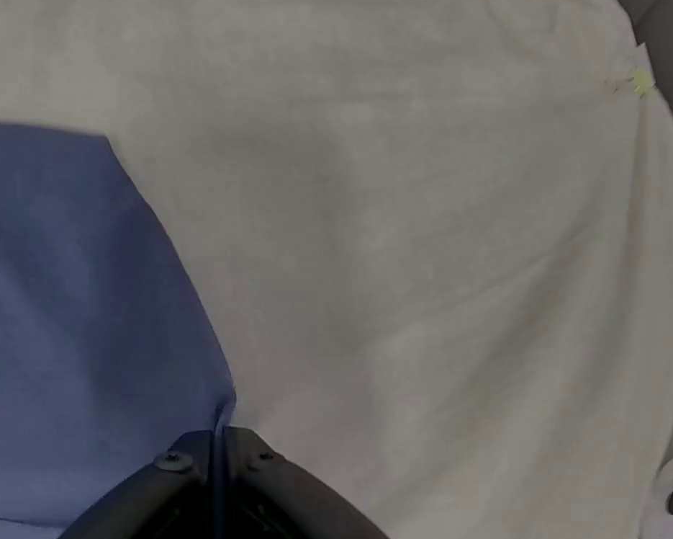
When you look at this photo, can you tell me which of the two, the spot at (414, 321) or the spot at (218, 361), is positioned farther away from the camera that took it?
A: the spot at (414, 321)
B: the spot at (218, 361)
A

distance camera the spot at (499, 468)
A: 7.1 centimeters
B: 14.7 centimeters
B

Estimate how far from the lens the spot at (323, 487) is.
A: 12.1 centimeters
B: 7.9 centimeters
B

